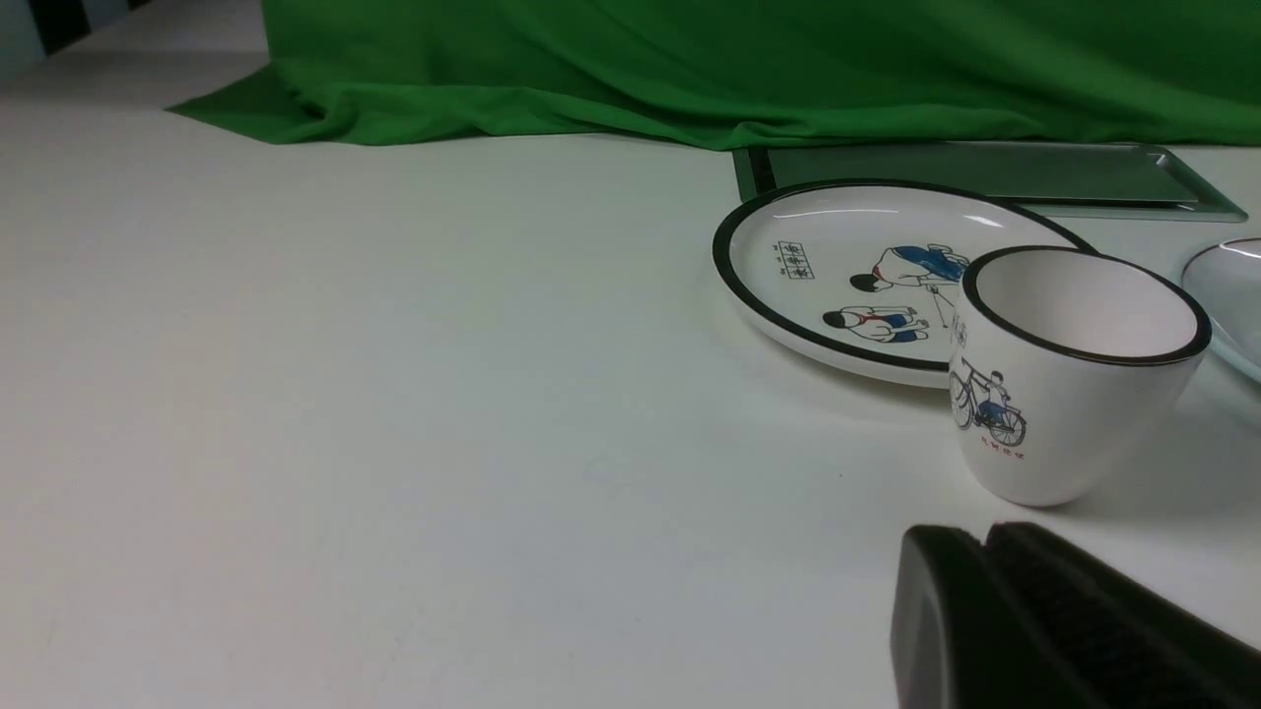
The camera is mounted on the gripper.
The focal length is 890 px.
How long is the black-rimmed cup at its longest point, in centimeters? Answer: 9.4
